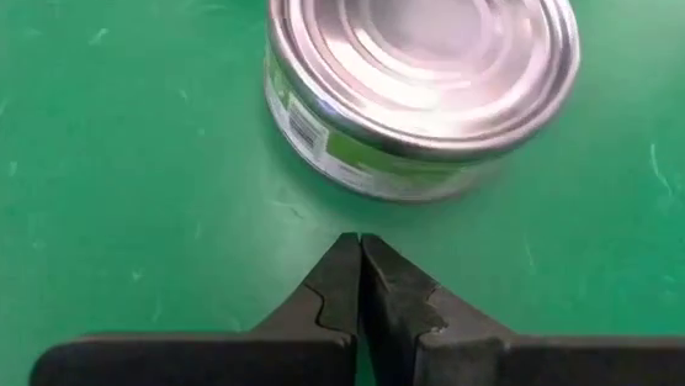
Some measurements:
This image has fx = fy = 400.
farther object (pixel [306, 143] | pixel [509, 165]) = pixel [509, 165]
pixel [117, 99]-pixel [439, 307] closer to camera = pixel [439, 307]
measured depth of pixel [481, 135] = 0.088 m
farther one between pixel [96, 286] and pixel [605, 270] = pixel [605, 270]
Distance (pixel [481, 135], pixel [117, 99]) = 0.100 m
